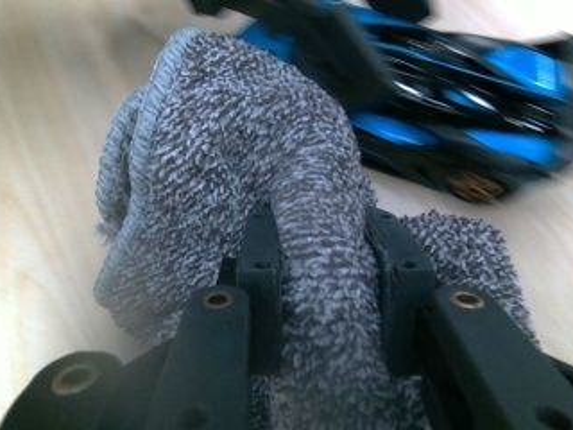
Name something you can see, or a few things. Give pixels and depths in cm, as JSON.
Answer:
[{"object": "car", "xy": [461, 115], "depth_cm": 14.6}, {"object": "bunched grey terry cloth", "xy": [264, 180], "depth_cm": 8.5}]

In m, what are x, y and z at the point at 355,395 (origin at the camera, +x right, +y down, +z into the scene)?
(0.010, 0.027, 0.059)

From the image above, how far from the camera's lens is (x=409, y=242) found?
7.5 centimetres

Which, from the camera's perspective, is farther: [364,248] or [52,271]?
[52,271]

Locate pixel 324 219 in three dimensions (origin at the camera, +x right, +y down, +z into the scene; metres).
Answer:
(0.007, 0.001, 0.072)

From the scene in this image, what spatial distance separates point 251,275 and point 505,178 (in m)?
0.12

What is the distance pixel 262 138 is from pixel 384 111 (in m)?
0.08

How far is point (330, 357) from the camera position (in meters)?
0.06

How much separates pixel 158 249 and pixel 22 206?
114 mm

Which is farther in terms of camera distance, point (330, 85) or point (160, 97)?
point (330, 85)

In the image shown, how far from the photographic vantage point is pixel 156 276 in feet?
0.29

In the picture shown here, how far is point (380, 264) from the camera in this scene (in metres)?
0.07

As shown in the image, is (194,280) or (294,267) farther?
(194,280)

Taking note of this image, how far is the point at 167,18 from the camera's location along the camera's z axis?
0.21m

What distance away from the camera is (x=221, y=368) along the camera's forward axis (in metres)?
0.05

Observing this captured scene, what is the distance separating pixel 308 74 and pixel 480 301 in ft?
0.34

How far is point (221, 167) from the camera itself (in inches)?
3.23

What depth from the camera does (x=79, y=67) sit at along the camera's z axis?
194 millimetres
